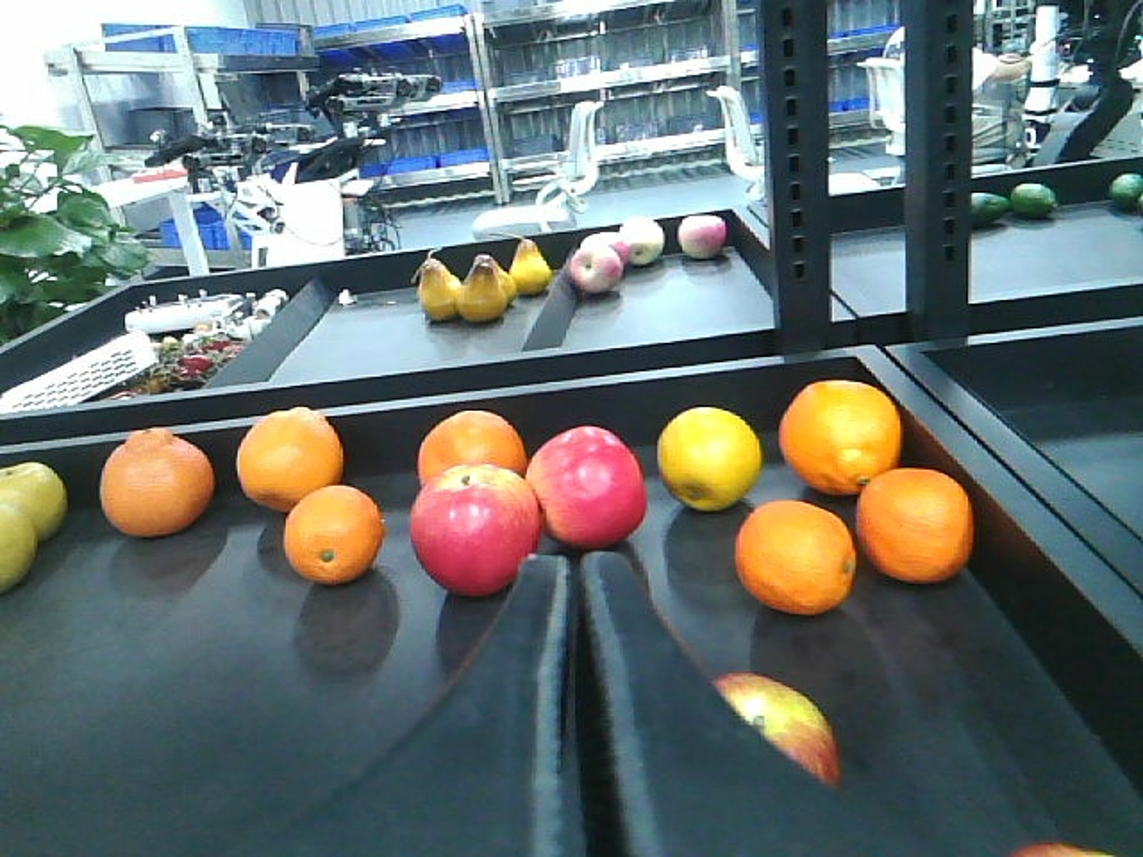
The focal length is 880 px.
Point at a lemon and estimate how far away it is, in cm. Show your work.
Position in the image: (708, 447)
Edge pixels: (671, 420), (745, 494)
Size in pixels = sqrt((745 - 671)^2 + (494 - 420)^2) = 105 px
Actual size: about 8.4 cm
Distance from the camera = focal length * actual size / size in pixels = 880 * 8.4 / 105 = 70.4 cm
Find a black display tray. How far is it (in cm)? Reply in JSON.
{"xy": [1049, 397], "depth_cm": 82.8}
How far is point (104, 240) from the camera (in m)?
2.433
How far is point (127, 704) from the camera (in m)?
0.596
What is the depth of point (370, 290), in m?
1.669
